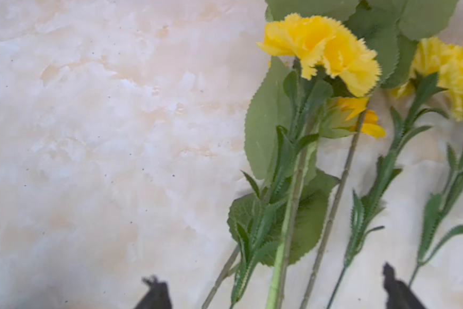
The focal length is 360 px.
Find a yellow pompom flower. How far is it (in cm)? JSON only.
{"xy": [315, 40], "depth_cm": 19.4}
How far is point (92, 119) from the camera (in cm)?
32.5
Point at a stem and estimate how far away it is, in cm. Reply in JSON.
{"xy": [224, 274], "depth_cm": 28.0}
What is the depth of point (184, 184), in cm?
30.3
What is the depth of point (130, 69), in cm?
33.8
